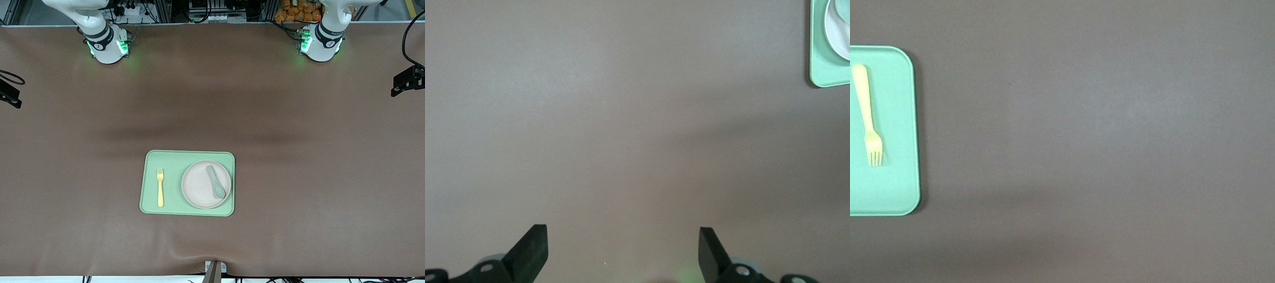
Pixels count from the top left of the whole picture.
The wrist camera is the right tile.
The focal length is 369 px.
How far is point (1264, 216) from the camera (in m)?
0.640
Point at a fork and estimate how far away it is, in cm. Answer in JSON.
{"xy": [868, 115], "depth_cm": 57.7}
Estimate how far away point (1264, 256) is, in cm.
65.0
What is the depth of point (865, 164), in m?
0.590
